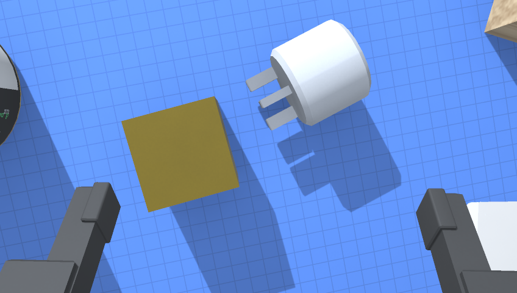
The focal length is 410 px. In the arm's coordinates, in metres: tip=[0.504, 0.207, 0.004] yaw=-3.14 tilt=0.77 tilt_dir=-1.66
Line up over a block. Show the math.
Block: pixel (181, 153)
Going straight down, the gripper lands at: (255, 171)
Error right in the picture ≈ -0.035 m
Error up in the picture ≈ 0.013 m
Picture right, in the arm's axes = (cos(yaw), sin(yaw)) = (cos(-3.14), sin(-3.14)) = (-1.000, -0.002)
Picture up, in the arm's axes = (-sin(yaw), cos(yaw)) = (0.002, -1.000)
Move = error right × picture right + error up × picture up = -0.035 × (-1.000, -0.002) + 0.013 × (0.002, -1.000) = (0.035, -0.013) m
Target = tip + move = (0.504, 0.207) + (0.035, -0.013) = (0.539, 0.194) m
Length of the move = √(0.035² + (-0.013)²) = 0.037 m
Already lined up (within 0.02 m)? 0.037 ≥ 0.02, so no
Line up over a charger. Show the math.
Charger: pixel (315, 75)
Going straight down, the gripper lands at: (255, 171)
Error right in the picture ≈ 0.023 m
Error up in the picture ≈ 0.047 m
Picture right, in the arm's axes = (cos(yaw), sin(yaw)) = (cos(-3.14), sin(-3.14)) = (-1.000, -0.002)
Picture up, in the arm's axes = (-sin(yaw), cos(yaw)) = (0.002, -1.000)
Move = error right × picture right + error up × picture up = 0.023 × (-1.000, -0.002) + 0.047 × (0.002, -1.000) = (-0.023, -0.047) m
Target = tip + move = (0.504, 0.207) + (-0.023, -0.047) = (0.481, 0.160) m
Length of the move = √((-0.023)² + (-0.047)²) = 0.052 m
Already lined up (within 0.02 m)? 0.052 ≥ 0.02, so no
